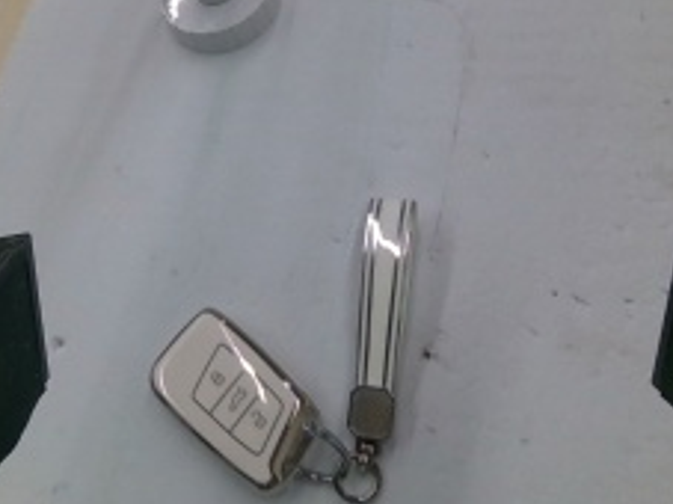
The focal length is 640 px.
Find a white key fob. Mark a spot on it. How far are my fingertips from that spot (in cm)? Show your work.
Where the fingertips would meet: pixel (343, 262), depth: about 11.2 cm
White key fob: pixel (220, 383), depth: about 23.1 cm
Ahead = object depth - fingertip depth = 23.1 - 11.2 = 11.9 cm
Right of the fingertips: about -3.3 cm
Down from the fingertips: about 5.1 cm
Straight-line distance = sqrt(ahead^2 + right^2 + down^2) = sqrt(11.9^2 + (-3.3)^2 + 5.1^2) = 13.4 cm
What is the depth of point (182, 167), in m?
0.295
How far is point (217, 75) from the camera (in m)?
0.314
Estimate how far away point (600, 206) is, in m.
0.245
